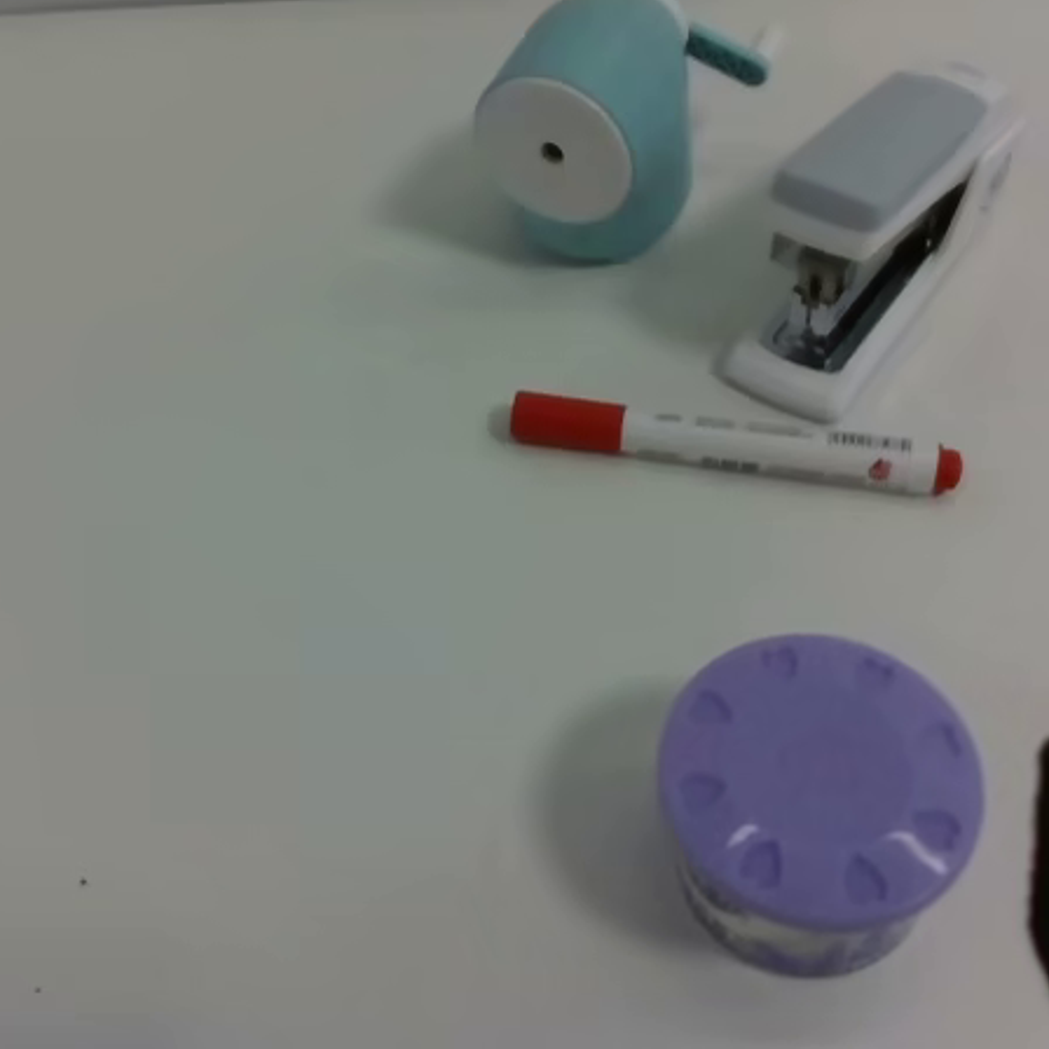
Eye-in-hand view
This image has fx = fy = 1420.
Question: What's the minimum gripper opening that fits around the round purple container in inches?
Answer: 3.0

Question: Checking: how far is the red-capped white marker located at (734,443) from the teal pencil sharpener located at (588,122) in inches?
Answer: 4.6

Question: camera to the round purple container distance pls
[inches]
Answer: 13.4

